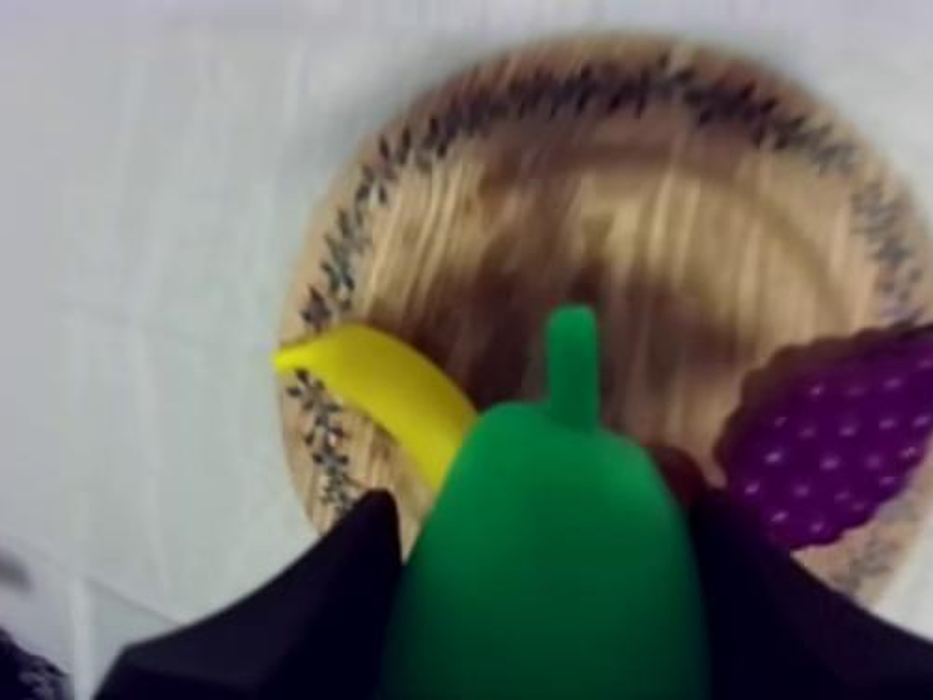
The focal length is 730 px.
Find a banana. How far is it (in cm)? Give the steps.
Position in the image: (384, 386)
Endpoints: (364, 412), (413, 349)
Apparent span = √((413 − 364)² + (412 − 349)²) = 80 px
True span ≈ 3.3 cm
Distance from the camera = focal length × true span ÷ apparent span = 730 × 3.3 ÷ 80 = 30.1 cm
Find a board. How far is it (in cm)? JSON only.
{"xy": [671, 203], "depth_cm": 29.9}
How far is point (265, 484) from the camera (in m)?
0.34
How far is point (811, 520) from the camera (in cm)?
26.4
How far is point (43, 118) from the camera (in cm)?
32.9
